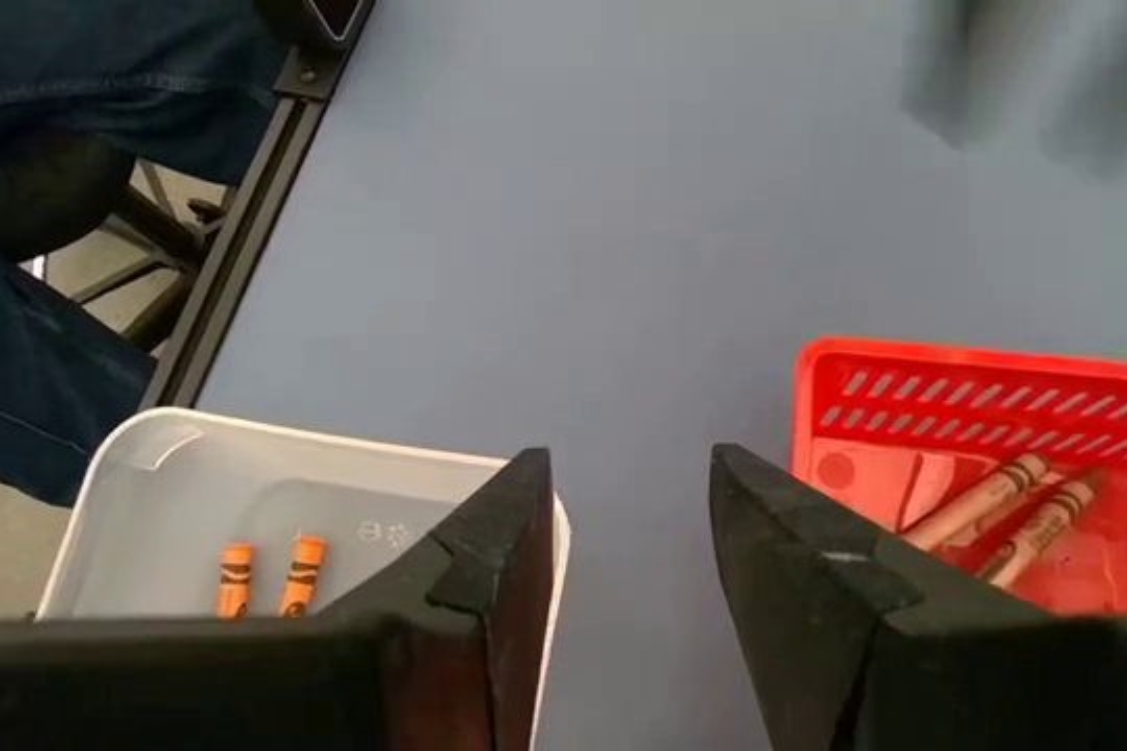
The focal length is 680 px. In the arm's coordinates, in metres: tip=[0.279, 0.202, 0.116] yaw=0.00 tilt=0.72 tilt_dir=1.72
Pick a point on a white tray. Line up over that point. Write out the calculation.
White tray: at (153, 491)
Going straight down, the gripper lands at: (642, 552)
Gap right in the picture ≈ -0.135 m
Gap up in the picture ≈ 0.012 m
Picture right, in the arm's axes = (cos(yaw), sin(yaw)) = (cos(0.00), sin(0.00)) = (1.000, 0.000)
Picture up, in the arm's axes = (-sin(yaw), cos(yaw)) = (0.000, 1.000)
Move = gap right × picture right + gap up × picture up = -0.135 × (1.000, 0.000) + 0.012 × (0.000, 1.000) = (-0.135, 0.012) m
Target = tip + move = (0.279, 0.202) + (-0.135, 0.012) = (0.144, 0.214) m
Distance to move = √((-0.135)² + 0.012²) = 0.136 m
Lined up before the move (within 0.02 m)? 0.136 ≥ 0.02, so no
